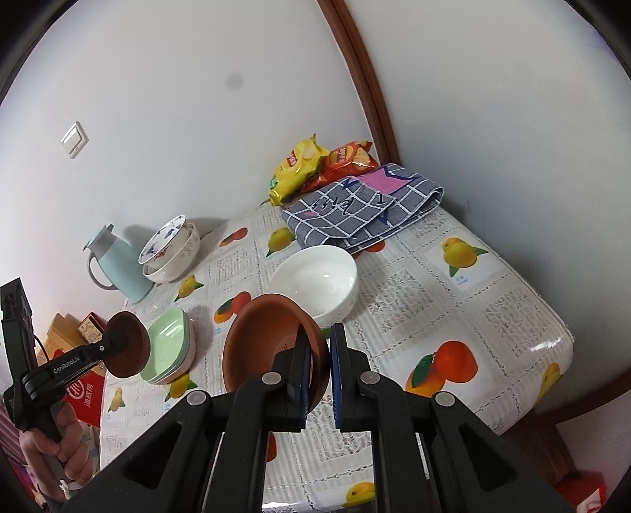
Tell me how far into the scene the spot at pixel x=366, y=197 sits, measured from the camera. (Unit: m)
About 0.436 m
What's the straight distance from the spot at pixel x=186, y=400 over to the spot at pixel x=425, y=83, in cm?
About 58.4 cm
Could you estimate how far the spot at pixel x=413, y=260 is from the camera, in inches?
About 13.3 in
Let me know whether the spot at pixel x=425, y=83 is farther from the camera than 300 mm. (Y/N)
Y
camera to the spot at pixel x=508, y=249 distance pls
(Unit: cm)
About 39.6 cm
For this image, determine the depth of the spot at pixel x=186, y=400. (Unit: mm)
About 61 mm
